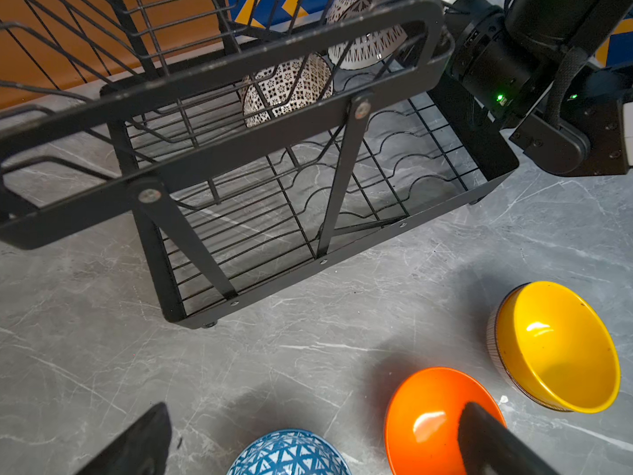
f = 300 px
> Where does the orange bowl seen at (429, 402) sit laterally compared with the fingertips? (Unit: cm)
Right by 11.1 cm
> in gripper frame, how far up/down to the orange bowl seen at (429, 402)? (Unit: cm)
Down by 17.3 cm
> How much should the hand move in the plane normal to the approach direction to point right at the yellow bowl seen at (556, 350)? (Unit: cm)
Right by 25.1 cm and down by 14.2 cm
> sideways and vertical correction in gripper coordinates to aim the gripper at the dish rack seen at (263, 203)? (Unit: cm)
Left by 7.0 cm and down by 3.3 cm
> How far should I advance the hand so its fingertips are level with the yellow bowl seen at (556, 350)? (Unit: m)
0.173 m
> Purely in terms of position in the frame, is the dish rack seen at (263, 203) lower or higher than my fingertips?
Higher
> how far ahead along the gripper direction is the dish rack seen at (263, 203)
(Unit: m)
0.302 m
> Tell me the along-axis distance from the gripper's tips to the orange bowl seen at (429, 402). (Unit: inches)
5.5 in
